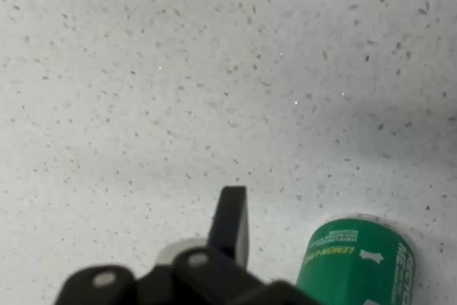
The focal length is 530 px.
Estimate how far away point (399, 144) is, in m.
0.241
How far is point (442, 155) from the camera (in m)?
0.238
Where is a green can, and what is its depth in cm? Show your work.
Position in the image: (357, 266)
Edges: (306, 253), (412, 287)
Span in pixels = √((412 - 306)² + (287 - 253)²) = 111 px
Real span ≈ 5.3 cm
Depth = focal length × real span / span in pixels = 530 × 5.3 / 111 = 25.3 cm
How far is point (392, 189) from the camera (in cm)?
25.7
